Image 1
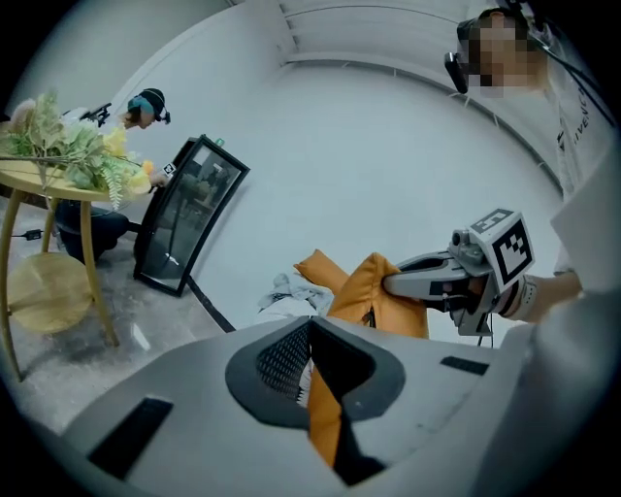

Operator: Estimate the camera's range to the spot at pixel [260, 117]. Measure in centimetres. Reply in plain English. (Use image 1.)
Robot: The photo places the spot at pixel [260, 117] at a depth of 109.5 cm.
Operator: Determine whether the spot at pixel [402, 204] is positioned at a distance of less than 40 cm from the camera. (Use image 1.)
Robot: no
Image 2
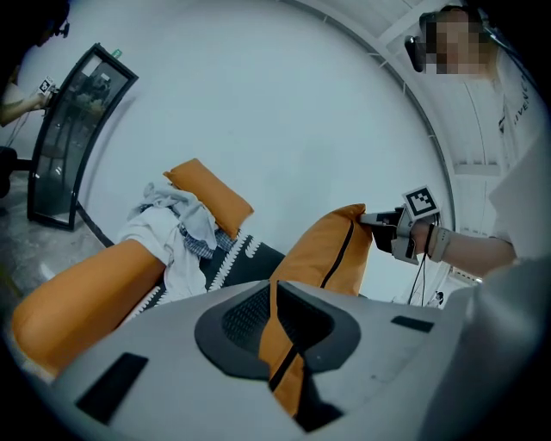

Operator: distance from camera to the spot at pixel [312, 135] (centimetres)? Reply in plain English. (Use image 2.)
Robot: The depth of the spot at pixel [312, 135] is 62.7 cm.
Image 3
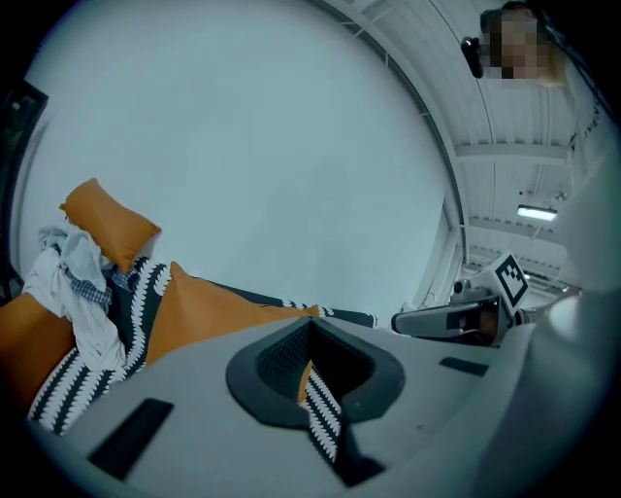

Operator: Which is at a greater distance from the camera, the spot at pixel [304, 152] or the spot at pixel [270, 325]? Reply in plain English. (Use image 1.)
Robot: Of the spot at pixel [304, 152] and the spot at pixel [270, 325], the camera is farther from the spot at pixel [304, 152].
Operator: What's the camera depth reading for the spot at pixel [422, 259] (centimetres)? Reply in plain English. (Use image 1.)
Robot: The z-distance from the camera to the spot at pixel [422, 259] is 18.3 cm.
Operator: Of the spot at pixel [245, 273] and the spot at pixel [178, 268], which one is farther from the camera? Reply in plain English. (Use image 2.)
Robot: Between the spot at pixel [178, 268] and the spot at pixel [245, 273], the greater distance from the camera belongs to the spot at pixel [245, 273].
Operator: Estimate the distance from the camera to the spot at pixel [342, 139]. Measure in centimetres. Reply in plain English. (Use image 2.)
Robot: The range from the camera to the spot at pixel [342, 139] is 66.7 cm.
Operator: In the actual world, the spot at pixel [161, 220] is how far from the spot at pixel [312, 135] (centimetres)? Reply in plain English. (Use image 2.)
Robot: The Euclidean distance from the spot at pixel [161, 220] to the spot at pixel [312, 135] measures 77.7 cm.
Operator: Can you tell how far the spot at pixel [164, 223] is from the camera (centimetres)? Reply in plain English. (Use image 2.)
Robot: The spot at pixel [164, 223] sits 31.0 cm from the camera.
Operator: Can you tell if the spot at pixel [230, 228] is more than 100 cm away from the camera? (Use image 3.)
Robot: no
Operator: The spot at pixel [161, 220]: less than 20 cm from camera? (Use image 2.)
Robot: no
